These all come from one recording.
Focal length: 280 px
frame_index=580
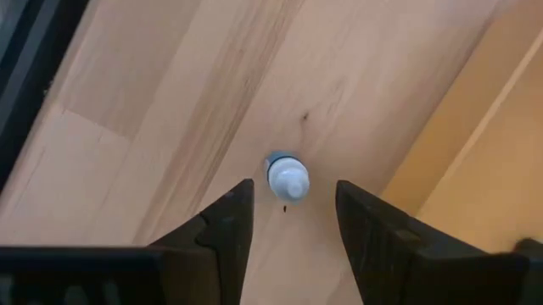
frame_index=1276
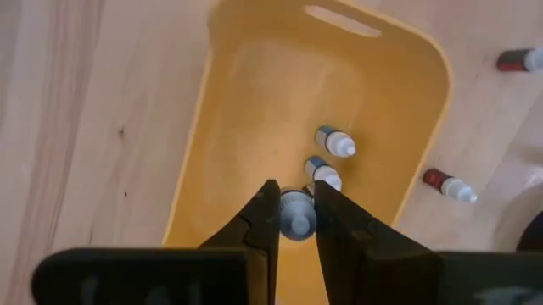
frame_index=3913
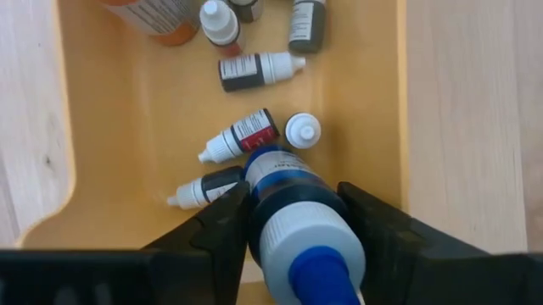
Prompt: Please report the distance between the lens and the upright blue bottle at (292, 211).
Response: 0.077 metres

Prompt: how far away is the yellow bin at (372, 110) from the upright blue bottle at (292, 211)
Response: 0.063 metres

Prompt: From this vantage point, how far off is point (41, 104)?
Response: 0.171 metres

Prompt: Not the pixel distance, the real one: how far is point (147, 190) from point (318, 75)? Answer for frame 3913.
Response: 0.123 metres

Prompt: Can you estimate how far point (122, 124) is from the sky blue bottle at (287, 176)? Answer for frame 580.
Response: 0.081 metres

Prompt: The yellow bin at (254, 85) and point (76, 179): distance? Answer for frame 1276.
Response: 0.155 metres

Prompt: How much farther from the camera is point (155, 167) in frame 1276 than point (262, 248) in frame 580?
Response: 0.068 metres

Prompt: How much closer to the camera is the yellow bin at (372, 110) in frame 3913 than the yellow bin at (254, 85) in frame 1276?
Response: 0.096 metres

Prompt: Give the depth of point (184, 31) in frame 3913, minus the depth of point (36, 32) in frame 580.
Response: 0.035 metres

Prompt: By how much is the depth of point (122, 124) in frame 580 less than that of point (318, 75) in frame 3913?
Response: 0.033 metres

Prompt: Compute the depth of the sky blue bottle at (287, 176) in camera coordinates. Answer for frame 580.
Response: 0.109 metres

